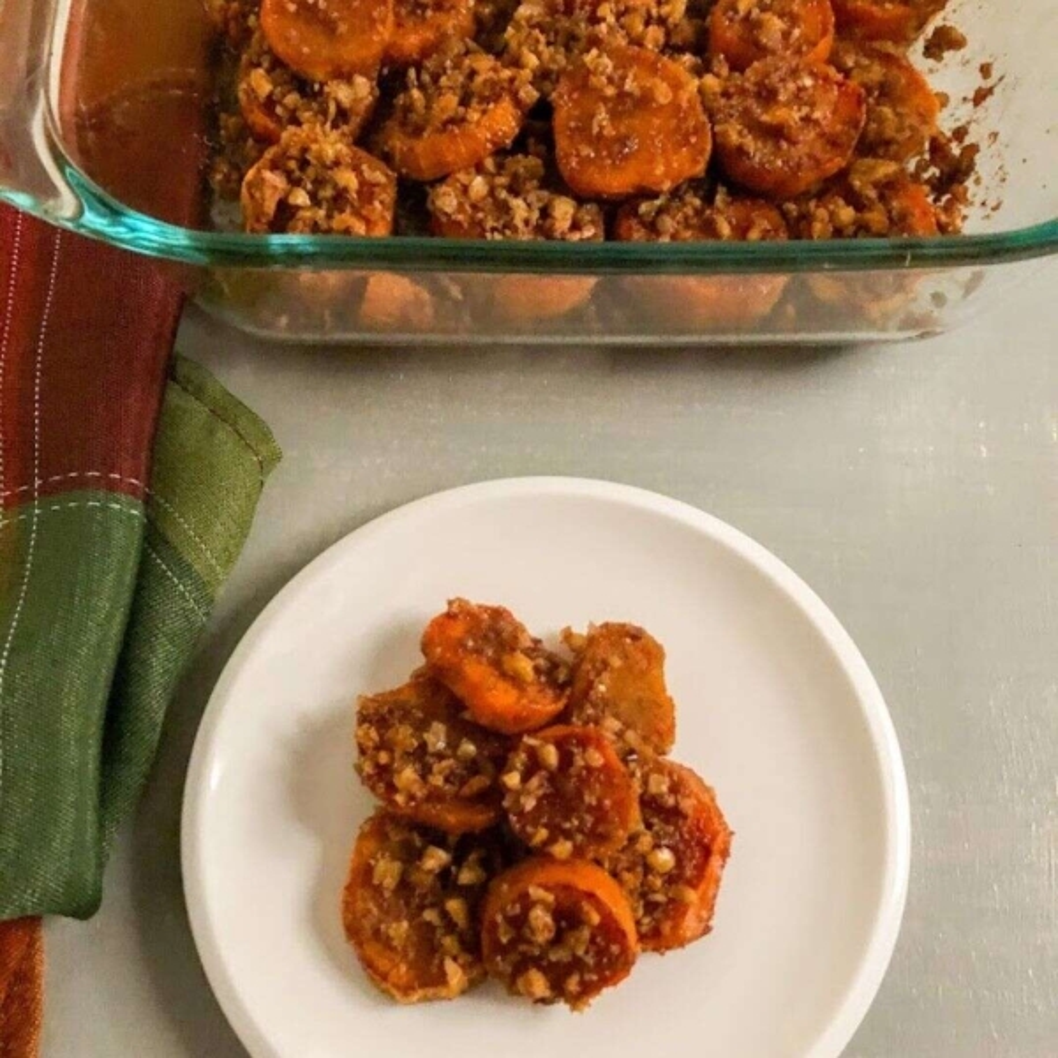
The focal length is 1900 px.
### How far away from the viewer does the spot at pixel column 355, row 166 sit? I need it in centimetres. Round it.
54 cm.

### Along the viewing direction, how far away is the sweet potato round on plate at column 674, row 856? I need it in centimetres. Round it.
51 cm.

### Estimate depth: the serving of sweet potatoes on plate at column 526, row 815. I need it in centimetres. Round it.
50 cm.

### Report the depth value at the spot at pixel column 688, row 487. I need it in centimetres. Round it.
60 cm.

### Please determine how far apart the spot at pixel column 688, row 487 and the sweet potato round on plate at column 674, row 856 are. I need it in centimetres. Round it.
13 cm.

### How far off is the spot at pixel column 730, row 131 from the serving of sweet potatoes on plate at column 526, row 815? I need it in centimetres. Round it.
20 cm.

### Find the distance between the spot at pixel column 730, row 131 and the camera. I need it in centimetres. Round it.
55 cm.

### I need to know if the spot at pixel column 415, row 711 is closer than 20 cm to the camera. (yes/no)
No.

